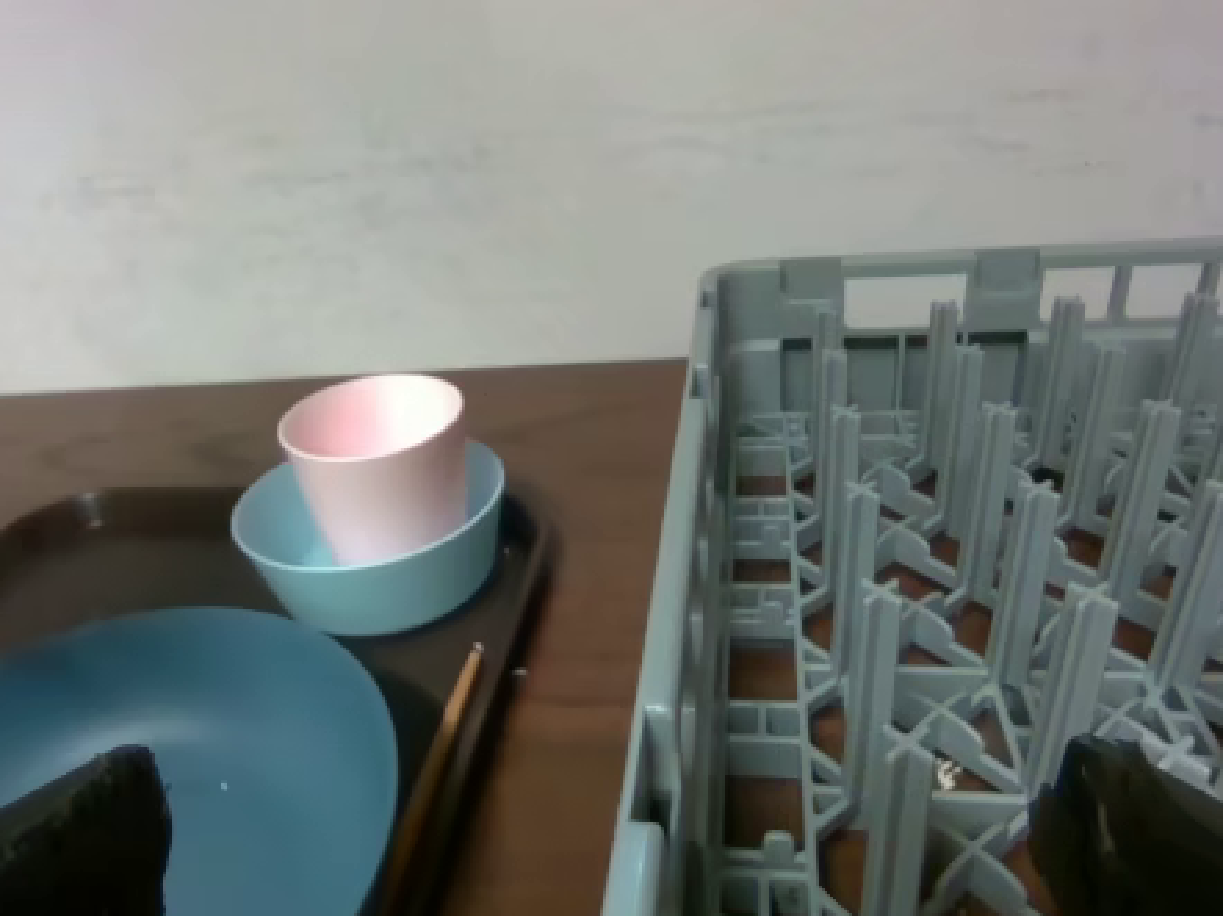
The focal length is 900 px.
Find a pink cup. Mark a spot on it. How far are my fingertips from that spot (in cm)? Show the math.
Where the fingertips would meet: pixel (587, 824), depth ~ 9.5 cm
Pink cup: pixel (372, 430), depth ~ 39.0 cm
Forward = object depth - fingertip depth = 39.0 - 9.5 = 29.5 cm
Right of the fingertips ~ -9.4 cm
Down from the fingertips ~ -6.3 cm
Total distance = sqrt(forward**2 + right**2 + down**2) = sqrt(29.5**2 + (-9.4)**2 + (-6.3)**2) = 31.6 cm
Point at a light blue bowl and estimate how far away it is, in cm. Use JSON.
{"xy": [385, 596], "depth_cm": 36.3}
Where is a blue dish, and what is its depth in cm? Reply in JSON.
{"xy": [219, 687], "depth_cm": 32.3}
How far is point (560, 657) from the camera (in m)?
0.366
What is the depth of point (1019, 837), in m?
0.256
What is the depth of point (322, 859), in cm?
28.0
